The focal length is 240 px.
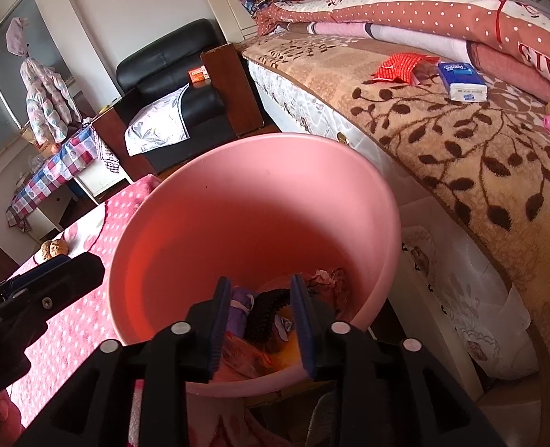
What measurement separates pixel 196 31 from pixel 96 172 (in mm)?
1199

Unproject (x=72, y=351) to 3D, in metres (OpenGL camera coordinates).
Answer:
(-0.209, -0.138, -0.161)

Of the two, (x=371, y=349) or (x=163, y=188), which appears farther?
(x=163, y=188)

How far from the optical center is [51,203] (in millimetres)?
1393

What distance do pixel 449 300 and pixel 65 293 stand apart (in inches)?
14.32

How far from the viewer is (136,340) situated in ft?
0.42

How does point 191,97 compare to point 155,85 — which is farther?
point 155,85

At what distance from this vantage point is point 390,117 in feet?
0.82

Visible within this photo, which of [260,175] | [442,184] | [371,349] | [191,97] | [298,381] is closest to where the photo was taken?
[371,349]

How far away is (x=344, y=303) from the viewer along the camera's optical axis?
0.28 meters

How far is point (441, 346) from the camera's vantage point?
0.26 meters

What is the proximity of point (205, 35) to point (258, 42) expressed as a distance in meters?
0.58

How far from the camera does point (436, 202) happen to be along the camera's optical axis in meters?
0.21

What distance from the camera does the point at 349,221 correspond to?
0.736 ft

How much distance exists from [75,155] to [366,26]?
163.1cm

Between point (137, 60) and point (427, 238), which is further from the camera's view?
point (137, 60)

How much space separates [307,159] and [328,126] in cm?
29.2

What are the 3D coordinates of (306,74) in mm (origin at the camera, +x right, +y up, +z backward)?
(70, 310, -438)

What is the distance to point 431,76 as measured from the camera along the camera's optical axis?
0.822 feet

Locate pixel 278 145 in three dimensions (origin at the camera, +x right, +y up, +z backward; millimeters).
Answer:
(4, 75, -226)

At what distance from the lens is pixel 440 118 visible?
204mm

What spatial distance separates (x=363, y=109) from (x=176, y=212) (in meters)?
0.27

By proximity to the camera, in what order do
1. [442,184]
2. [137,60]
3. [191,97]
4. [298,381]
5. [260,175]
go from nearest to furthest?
[298,381], [442,184], [260,175], [191,97], [137,60]
